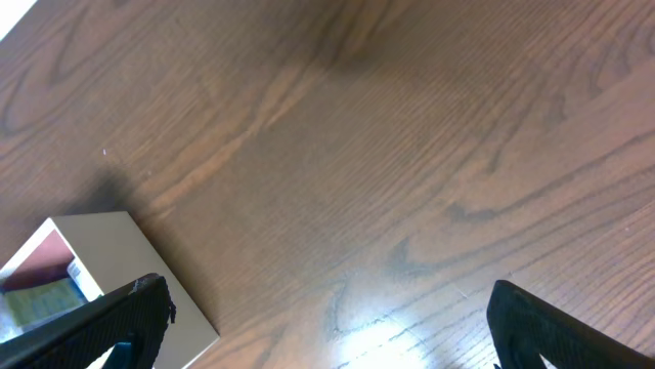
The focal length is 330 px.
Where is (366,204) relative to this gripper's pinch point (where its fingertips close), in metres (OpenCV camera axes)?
(0.043, -0.013, 0.242)

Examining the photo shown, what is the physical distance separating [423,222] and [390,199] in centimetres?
3.9

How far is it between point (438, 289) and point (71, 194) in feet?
1.489

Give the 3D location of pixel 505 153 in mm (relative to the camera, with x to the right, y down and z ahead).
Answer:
(170, -28, 310)

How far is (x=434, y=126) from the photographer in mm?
324

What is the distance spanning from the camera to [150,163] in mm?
394

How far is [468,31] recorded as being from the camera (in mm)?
319

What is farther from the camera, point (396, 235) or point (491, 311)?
point (396, 235)

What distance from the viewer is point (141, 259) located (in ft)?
1.187

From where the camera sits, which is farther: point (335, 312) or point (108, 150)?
point (108, 150)

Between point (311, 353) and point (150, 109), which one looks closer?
point (311, 353)

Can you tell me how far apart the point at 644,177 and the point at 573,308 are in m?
0.129

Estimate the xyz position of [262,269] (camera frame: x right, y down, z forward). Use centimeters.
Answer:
(-6.7, 9.3, 36.0)

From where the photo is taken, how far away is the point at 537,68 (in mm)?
305

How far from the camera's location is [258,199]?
0.363m

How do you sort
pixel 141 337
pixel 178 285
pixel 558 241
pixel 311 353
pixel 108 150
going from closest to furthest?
1. pixel 141 337
2. pixel 558 241
3. pixel 311 353
4. pixel 178 285
5. pixel 108 150

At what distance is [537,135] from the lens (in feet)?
0.997

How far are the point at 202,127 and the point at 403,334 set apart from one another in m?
0.310

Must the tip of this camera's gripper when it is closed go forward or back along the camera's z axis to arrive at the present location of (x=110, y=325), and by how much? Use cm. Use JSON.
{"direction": "back", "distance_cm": 2.1}

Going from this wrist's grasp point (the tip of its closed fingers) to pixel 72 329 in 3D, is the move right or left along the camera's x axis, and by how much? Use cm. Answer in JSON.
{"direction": "left", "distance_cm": 5.1}

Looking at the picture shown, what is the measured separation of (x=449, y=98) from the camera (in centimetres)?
32.2

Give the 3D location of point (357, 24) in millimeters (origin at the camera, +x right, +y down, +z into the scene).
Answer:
(35, -165, 343)

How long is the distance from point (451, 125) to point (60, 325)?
320 mm

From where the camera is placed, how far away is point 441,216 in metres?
0.321

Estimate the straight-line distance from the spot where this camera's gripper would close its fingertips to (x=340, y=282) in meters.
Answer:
0.256

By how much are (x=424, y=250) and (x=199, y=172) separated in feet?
0.851

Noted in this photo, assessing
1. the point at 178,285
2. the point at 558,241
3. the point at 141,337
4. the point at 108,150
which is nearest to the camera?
the point at 141,337
